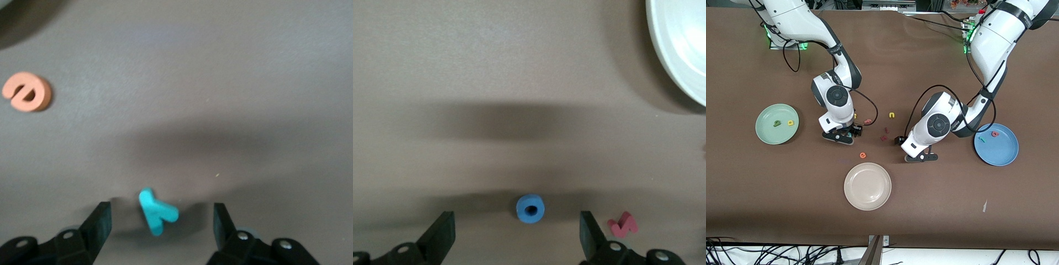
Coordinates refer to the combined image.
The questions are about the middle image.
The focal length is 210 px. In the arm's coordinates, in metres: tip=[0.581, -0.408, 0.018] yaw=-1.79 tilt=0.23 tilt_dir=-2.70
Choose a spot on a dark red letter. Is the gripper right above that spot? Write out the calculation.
Dark red letter: at (623, 225)
Going straight down, the gripper lands at: (515, 197)
Offset right in the image ~ 0.103 m
Offset up in the image ~ -0.039 m
Image right, in the arm's axes = (cos(yaw), sin(yaw)) = (cos(-1.79), sin(-1.79)) = (-0.217, -0.976)
Image up, in the arm's axes = (-sin(yaw), cos(yaw)) = (0.976, -0.217)
Move = offset right * image right + offset up * image up = 0.103 * (-0.217, -0.976) + (-0.039) * (0.976, -0.217) = (-0.060, -0.092) m
New position = tip + move = (0.581, -0.408) + (-0.060, -0.092) = (0.521, -0.500) m
Distance to move = sqrt((-0.060)**2 + (-0.092)**2) = 0.110 m
Lined up (within 0.02 m)? 0.110 >= 0.02, so no
